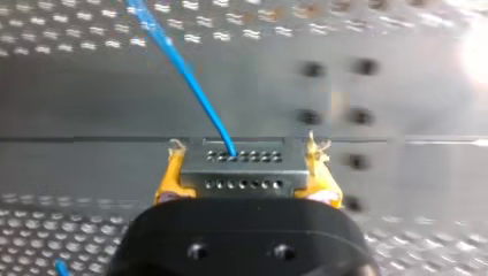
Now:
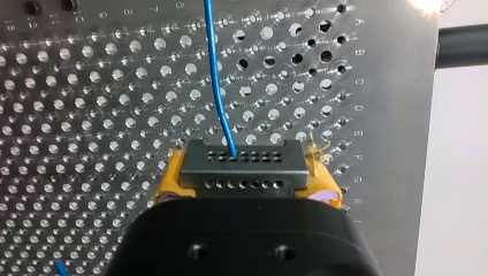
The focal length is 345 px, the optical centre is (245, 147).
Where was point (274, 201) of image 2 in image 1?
on the gripper
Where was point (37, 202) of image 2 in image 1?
out of view
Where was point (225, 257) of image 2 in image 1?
on the gripper
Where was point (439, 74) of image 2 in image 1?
out of view
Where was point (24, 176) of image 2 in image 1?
out of view
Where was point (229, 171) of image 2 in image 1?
moved
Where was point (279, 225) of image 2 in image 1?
on the gripper
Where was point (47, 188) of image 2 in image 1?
out of view
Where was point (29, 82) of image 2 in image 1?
hidden
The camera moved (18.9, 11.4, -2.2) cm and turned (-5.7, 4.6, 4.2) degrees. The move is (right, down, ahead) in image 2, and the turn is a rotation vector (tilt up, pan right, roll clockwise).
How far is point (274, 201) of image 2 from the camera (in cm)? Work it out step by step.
Match in image 1: it moves with the camera, so can't triangulate
Estimated depth ≈ 8.9 cm
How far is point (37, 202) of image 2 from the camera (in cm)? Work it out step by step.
Match in image 1: out of view, so can't triangulate
Estimated depth ≈ 34.1 cm
